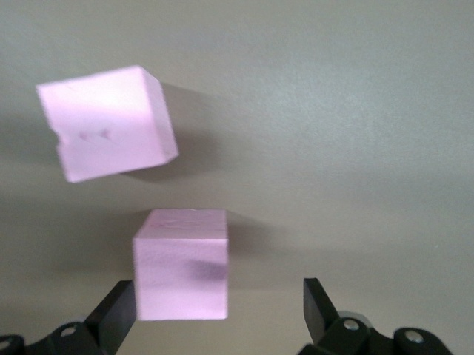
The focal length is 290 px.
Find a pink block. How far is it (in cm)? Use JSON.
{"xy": [109, 117], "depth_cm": 17.3}
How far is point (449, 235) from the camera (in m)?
0.263
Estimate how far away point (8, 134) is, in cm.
22.7
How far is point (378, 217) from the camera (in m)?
0.256
